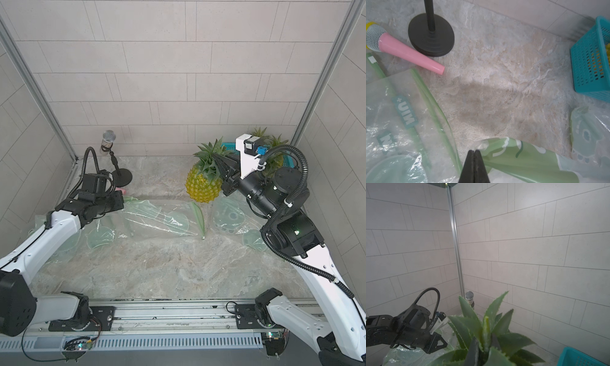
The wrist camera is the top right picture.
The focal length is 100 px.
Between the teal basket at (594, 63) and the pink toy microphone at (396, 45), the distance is 55.9cm.
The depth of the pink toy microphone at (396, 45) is 19.4cm.
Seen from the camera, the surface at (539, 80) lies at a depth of 37.2cm.
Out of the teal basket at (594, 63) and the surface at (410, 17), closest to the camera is the surface at (410, 17).
